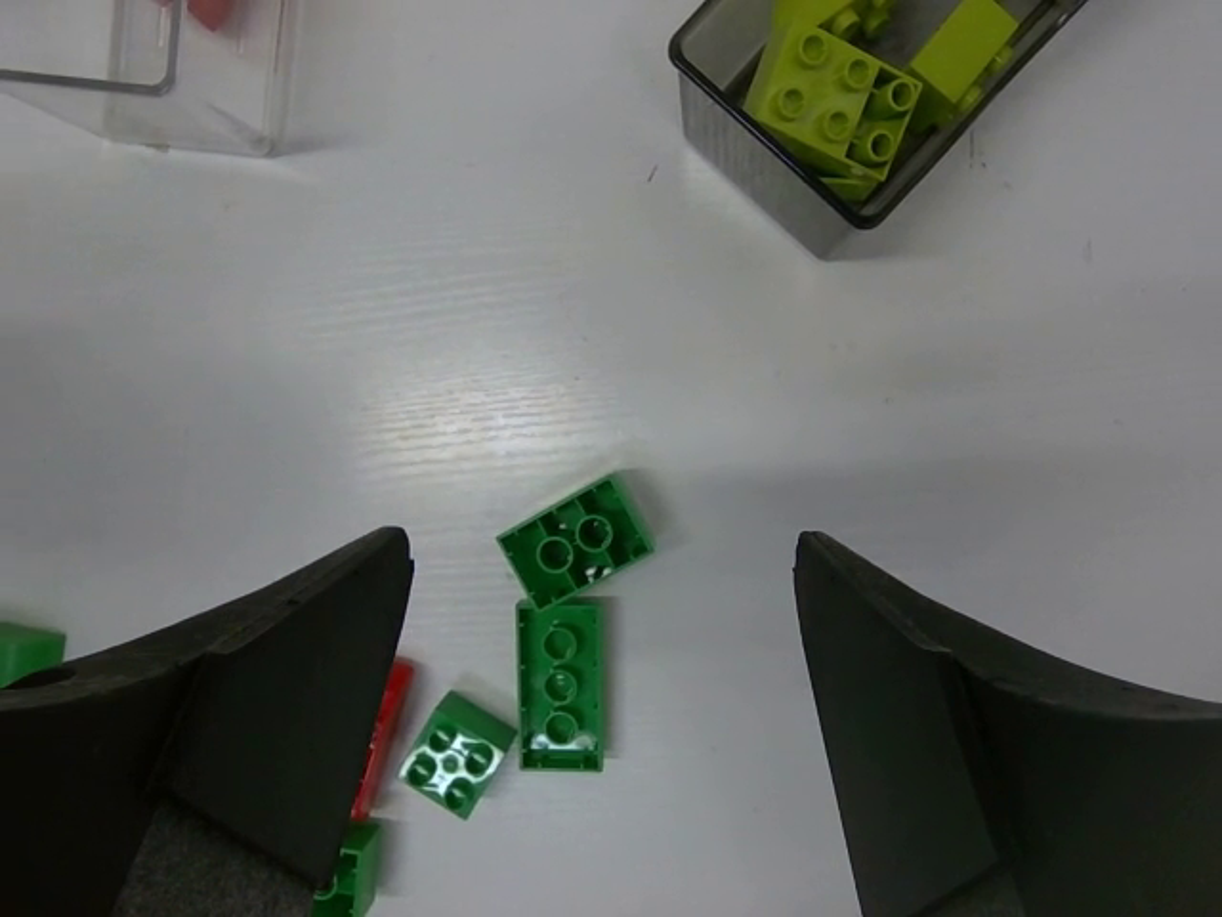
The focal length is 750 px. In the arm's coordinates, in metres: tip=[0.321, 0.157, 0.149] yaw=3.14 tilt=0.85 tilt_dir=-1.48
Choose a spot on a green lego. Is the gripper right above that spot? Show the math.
Green lego: at (583, 539)
Going straight down, the gripper lands at: (653, 495)
Gap right in the picture ≈ -0.024 m
Gap up in the picture ≈ -0.014 m
Picture right, in the arm's axes = (cos(yaw), sin(yaw)) = (cos(3.14), sin(3.14)) = (-1.000, 0.002)
Picture up, in the arm's axes = (-sin(yaw), cos(yaw)) = (-0.002, -1.000)
Move = gap right × picture right + gap up × picture up = -0.024 × (-1.000, 0.002) + (-0.014) × (-0.002, -1.000) = (0.024, 0.014) m
Target = tip + move = (0.321, 0.157) + (0.024, 0.014) = (0.345, 0.171) m
Distance to move = √(0.024² + 0.014²) = 0.028 m
Lined up (within 0.02 m)? 0.028 ≥ 0.02, so no
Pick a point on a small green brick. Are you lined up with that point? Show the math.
Small green brick: at (27, 648)
Going straight down, the gripper lands at: (653, 495)
Gap right in the picture ≈ -0.246 m
Gap up in the picture ≈ -0.061 m
Picture right, in the arm's axes = (cos(yaw), sin(yaw)) = (cos(3.14), sin(3.14)) = (-1.000, 0.002)
Picture up, in the arm's axes = (-sin(yaw), cos(yaw)) = (-0.002, -1.000)
Move = gap right × picture right + gap up × picture up = -0.246 × (-1.000, 0.002) + (-0.061) × (-0.002, -1.000) = (0.246, 0.061) m
Target = tip + move = (0.321, 0.157) + (0.246, 0.061) = (0.567, 0.218) m
Distance to move = √(0.246² + 0.061²) = 0.253 m
Lined up (within 0.02 m)? 0.253 ≥ 0.02, so no
